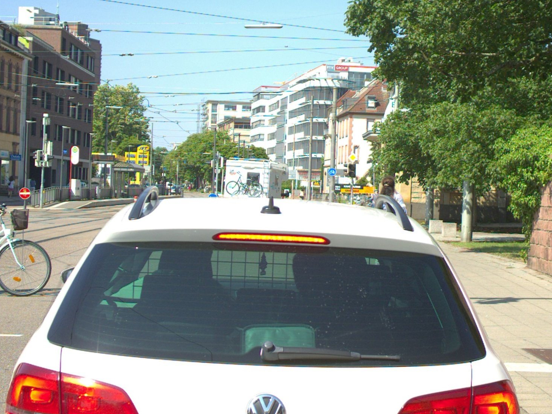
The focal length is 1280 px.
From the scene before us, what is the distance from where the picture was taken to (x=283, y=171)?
210 ft

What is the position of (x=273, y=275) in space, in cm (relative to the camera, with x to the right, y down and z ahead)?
(-1, 21, 388)

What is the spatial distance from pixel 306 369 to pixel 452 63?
26.3 meters

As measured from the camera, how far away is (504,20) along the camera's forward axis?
25.7 m

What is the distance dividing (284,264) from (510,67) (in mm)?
25484

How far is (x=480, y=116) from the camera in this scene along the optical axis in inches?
1534

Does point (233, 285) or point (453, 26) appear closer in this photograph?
point (233, 285)

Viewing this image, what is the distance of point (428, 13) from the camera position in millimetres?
26189

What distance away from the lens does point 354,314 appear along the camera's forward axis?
3825 millimetres

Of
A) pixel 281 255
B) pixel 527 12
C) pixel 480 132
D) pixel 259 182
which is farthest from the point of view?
pixel 259 182

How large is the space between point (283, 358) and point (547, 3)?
22.9 metres

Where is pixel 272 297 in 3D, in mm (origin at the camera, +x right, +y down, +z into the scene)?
(-11, 257, 3676)

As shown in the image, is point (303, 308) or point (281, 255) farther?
point (281, 255)

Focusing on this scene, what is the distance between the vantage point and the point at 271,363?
366cm

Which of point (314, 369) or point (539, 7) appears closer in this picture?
point (314, 369)

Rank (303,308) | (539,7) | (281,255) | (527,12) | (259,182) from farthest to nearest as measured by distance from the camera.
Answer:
(259,182) > (527,12) > (539,7) > (281,255) > (303,308)

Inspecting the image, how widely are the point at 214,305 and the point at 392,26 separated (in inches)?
951

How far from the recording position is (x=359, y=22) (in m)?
27.8

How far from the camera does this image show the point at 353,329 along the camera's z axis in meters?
3.86

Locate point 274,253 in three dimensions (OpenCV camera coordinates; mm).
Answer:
(-5, 140, 3910)

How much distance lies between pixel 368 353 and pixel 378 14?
24708mm

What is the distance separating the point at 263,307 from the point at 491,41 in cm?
2302

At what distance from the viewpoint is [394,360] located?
363 centimetres
